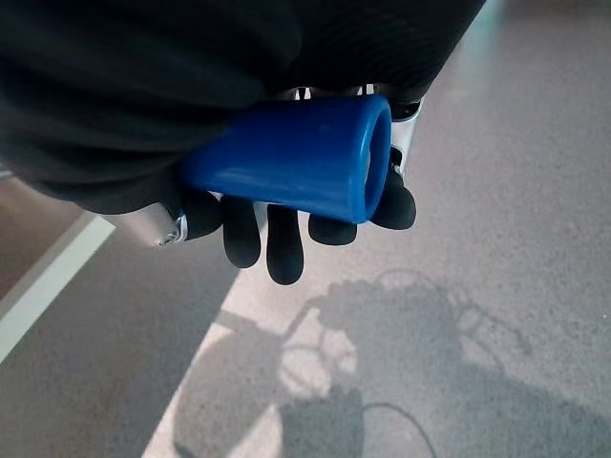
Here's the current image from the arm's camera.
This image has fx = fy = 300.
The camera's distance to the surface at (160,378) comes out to 17 inches.
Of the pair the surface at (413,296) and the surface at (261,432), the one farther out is the surface at (413,296).
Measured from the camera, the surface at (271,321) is 18 inches away.
